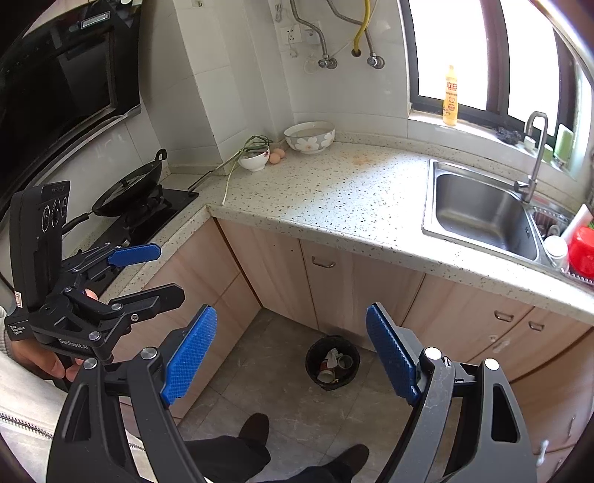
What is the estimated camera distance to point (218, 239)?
0.813 meters

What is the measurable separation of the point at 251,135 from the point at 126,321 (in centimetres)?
95.5

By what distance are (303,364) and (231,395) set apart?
0.398 metres

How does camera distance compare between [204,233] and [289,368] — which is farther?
[289,368]

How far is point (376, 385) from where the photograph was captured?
0.861 metres

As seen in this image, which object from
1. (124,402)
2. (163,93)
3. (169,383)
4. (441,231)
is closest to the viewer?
(169,383)

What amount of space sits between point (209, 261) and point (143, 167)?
1.691 ft

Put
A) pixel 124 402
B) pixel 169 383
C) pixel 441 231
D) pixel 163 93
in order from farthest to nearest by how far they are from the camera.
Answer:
pixel 163 93, pixel 124 402, pixel 441 231, pixel 169 383

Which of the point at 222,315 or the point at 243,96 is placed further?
the point at 222,315

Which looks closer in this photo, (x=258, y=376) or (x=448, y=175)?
(x=448, y=175)

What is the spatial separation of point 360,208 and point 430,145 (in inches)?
17.92

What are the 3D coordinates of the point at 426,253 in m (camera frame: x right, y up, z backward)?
(0.278, -0.009, -0.420)

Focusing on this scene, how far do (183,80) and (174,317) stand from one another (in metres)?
0.858

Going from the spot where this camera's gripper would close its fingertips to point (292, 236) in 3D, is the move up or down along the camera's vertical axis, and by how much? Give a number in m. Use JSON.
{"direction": "up", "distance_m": 0.068}

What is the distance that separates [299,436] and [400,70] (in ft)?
4.867

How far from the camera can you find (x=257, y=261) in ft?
2.781

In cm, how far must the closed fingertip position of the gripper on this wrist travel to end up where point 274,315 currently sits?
112.9

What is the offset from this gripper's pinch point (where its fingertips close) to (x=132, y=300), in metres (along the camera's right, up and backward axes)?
(-0.105, 0.003, 0.010)

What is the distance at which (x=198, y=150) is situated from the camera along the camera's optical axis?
84.6cm

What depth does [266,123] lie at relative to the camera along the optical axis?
82.2 centimetres

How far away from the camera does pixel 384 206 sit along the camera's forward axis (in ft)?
1.782

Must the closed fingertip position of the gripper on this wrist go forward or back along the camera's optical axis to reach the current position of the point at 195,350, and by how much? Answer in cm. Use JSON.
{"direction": "back", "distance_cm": 4.1}

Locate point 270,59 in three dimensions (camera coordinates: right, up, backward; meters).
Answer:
(-0.086, 0.722, -0.653)

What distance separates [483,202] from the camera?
1.989 feet

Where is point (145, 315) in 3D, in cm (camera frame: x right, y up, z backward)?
(-9.2, -4.2, -11.8)

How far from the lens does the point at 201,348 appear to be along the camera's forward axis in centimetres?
9.5

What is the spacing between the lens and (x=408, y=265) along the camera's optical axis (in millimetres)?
445
